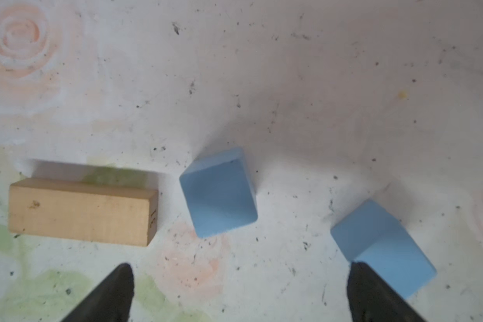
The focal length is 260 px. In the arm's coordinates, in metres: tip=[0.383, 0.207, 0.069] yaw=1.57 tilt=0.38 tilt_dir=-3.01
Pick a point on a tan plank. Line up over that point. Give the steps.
Tan plank: pixel (81, 211)
Spot straight below the gripper: (243, 213)
Offset right in the image ≈ -0.083 m
Offset up in the image ≈ 0.007 m
Image right, in the arm's axes = (cos(yaw), sin(yaw)) = (cos(1.57), sin(1.57)) = (0.001, 1.000)
Image up, in the arm's axes = (-sin(yaw), cos(yaw)) = (-1.000, 0.001)
Move = offset right × image right + offset up × image up = -0.083 × (0.001, 1.000) + 0.007 × (-1.000, 0.001) = (-0.007, -0.083) m
New position = tip + move = (0.383, 0.207) + (-0.007, -0.083) = (0.376, 0.124) m
Length of the move = √((-0.007)² + (-0.083)²) = 0.083 m
Lined up to begin with (within 0.02 m)? 0.083 ≥ 0.02, so no
